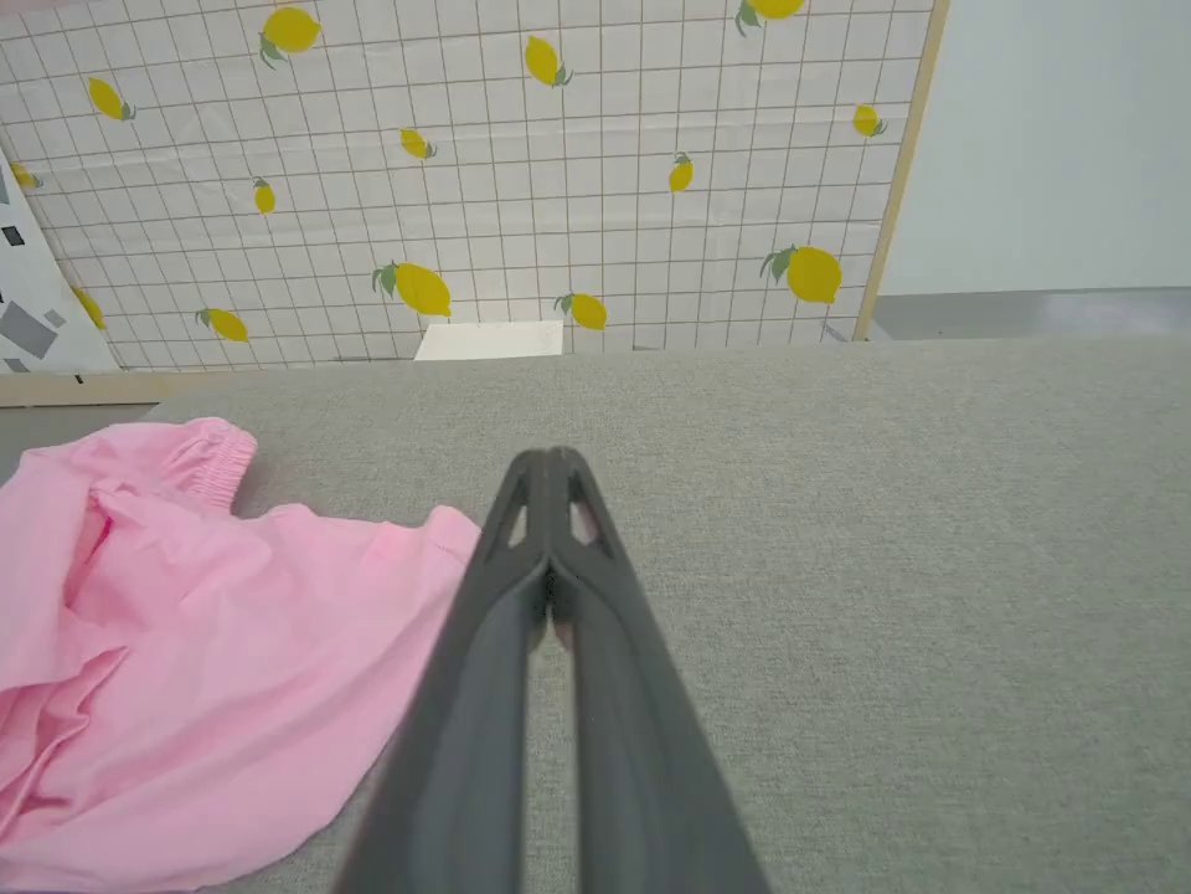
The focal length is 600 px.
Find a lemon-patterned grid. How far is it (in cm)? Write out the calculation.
Position in the image: (583, 150)
Opposite edges: (36, 185), (890, 185)
Apparent span = 890 − 36 = 854 px
Actual span ≈ 121.4 cm
Depth = focal length × actual span ÷ apparent span = 600 × 121.4 ÷ 854 = 85.3 cm
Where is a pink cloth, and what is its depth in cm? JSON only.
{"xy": [148, 656], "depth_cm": 22.2}
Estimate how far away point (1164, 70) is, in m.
0.81
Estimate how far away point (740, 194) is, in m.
0.82
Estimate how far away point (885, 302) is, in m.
1.06
